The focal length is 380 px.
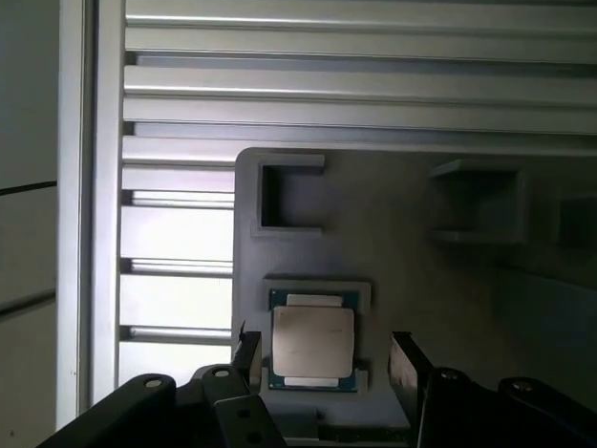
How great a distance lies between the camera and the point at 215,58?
8.49 inches

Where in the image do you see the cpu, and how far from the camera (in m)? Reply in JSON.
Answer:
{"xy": [313, 341], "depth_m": 0.196}

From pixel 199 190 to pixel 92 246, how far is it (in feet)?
0.234

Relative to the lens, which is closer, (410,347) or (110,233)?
(410,347)

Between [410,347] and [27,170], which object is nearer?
[410,347]

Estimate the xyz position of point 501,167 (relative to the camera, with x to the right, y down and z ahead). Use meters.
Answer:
(0.092, -0.026, 0.171)

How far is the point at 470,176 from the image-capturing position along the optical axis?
0.618ft

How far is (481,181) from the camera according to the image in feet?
0.654

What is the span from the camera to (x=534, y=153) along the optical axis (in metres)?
0.214

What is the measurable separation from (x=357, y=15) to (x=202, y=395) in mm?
208

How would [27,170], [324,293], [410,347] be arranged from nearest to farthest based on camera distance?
[410,347]
[324,293]
[27,170]

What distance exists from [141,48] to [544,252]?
25.4 centimetres

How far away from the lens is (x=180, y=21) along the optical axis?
8.44 inches

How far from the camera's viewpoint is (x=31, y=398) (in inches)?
42.94

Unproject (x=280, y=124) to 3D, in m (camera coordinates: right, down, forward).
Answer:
(-0.010, -0.056, 0.215)

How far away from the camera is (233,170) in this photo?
215mm

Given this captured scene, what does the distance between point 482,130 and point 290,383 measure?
6.95 inches

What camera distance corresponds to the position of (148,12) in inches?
8.42
